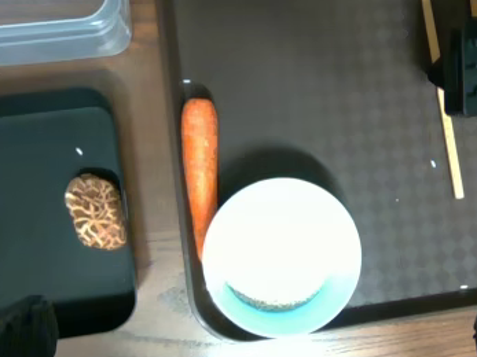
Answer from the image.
If the hand keeps moving straight where it points, how far until the fingertips are level with the white bowl at pixel column 283, row 232 in cm? 23.6 centimetres
So is the white bowl at pixel column 283, row 232 left of the fingers, or right of them? right
